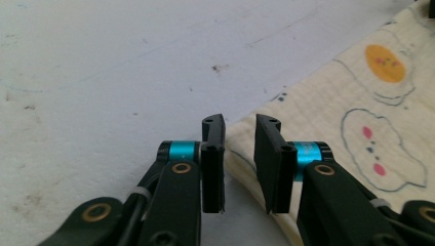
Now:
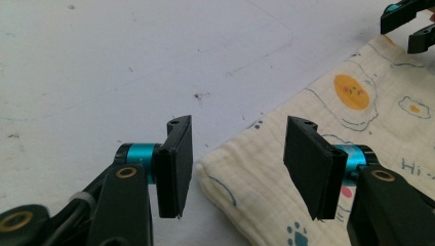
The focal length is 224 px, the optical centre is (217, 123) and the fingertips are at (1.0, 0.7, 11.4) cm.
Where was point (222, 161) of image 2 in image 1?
[244, 135]
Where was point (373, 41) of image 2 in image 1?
[412, 7]
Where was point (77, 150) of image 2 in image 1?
[93, 122]
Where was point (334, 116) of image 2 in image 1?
[366, 89]
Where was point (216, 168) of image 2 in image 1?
[238, 142]
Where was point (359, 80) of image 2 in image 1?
[394, 51]
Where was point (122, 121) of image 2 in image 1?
[138, 93]
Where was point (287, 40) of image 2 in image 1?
[311, 10]
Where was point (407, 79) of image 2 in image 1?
out of view
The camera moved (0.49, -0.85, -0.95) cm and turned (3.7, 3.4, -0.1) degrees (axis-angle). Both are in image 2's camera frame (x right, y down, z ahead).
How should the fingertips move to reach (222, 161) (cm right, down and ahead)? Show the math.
Same point in image 1: (244, 135)
Lens distortion: small
Corrected for the turn = (244, 135) rotated by (-3.7, -3.4, 0.1) degrees = (231, 150)
Parallax in y = 150 - 161 = -11 px
Pixels from centre = 150 - 123 = 27 px
Depth = (focal length · move down - pixels from centre · move ahead) / parallax = (224 · (-0.85) - 27 · (-0.95)) / (-11) = (-190.4 - (-25.65)) / (-11) = -164.75 / (-11) = 15.0 cm
Right of the camera = (x - centre x) · depth / focal length = (222 - 217) · 15.0 / 224 = 0.3 cm
Down from the camera = (y - centre y) · depth / focal length = (161 - 123) · 15.0 / 224 = 2.5 cm
From the fingertips = (right, down, depth) - fingertips = (0.3, 2.5, 15.0) - (1.0, 0.7, 11.4) = (-0.7, 1.8, 3.6) cm
Between the fingers? no
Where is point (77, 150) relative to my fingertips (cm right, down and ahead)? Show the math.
Same point in image 1: (93, 122)
Lens distortion: small
Corrected for the turn = (93, 122) rotated by (-3.7, -3.4, 0.1) degrees = (75, 136)
Parallax in y = 136 - 150 = -14 px
Pixels from centre = 136 - 123 = 13 px
Depth = (focal length · move down - pixels from centre · move ahead) / parallax = (224 · (-0.85) - 13 · (-0.95)) / (-14) = (-190.4 - (-12.35)) / (-14) = -178.05 / (-14) = 12.7 cm
Right of the camera ≈ -8.1 cm
Down from the camera ≈ 1.6 cm
From the fingertips = (right, down, depth) - fingertips = (-8.1, 1.6, 12.7) - (1.0, 0.7, 11.4) = (-9.1, 0.9, 1.3) cm
Between the fingers? no
